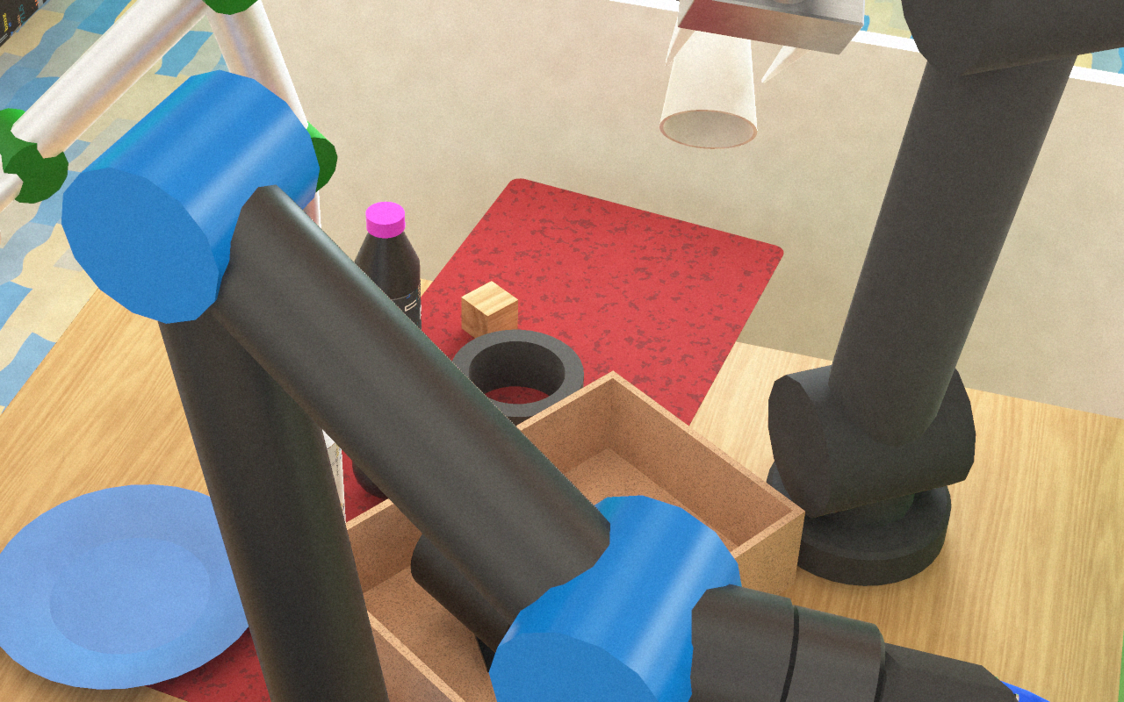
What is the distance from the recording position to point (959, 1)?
1.061 metres

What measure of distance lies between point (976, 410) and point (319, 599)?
29.07 inches

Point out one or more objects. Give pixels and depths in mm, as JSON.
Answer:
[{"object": "block", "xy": [488, 311], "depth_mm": 1608}]

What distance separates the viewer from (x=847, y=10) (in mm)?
1398

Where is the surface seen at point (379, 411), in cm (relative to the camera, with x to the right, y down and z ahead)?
(-7.9, 2.7, 84.5)

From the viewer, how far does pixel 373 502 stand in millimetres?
1479

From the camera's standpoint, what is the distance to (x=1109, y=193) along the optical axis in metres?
1.735

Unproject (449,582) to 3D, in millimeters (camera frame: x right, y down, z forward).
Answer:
(-77, 157, 1319)

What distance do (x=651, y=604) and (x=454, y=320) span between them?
85.5 cm

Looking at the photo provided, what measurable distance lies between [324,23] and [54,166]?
1.414ft

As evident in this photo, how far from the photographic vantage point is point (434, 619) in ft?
4.548

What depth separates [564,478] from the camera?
2.803 feet

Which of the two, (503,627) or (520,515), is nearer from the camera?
(520,515)

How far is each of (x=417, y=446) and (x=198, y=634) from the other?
57.5 centimetres

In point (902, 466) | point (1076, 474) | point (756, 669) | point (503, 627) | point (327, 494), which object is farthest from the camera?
point (1076, 474)

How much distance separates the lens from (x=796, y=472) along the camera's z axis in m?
1.416

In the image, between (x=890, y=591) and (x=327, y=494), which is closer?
(x=327, y=494)

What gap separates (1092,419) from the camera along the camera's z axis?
5.179 feet
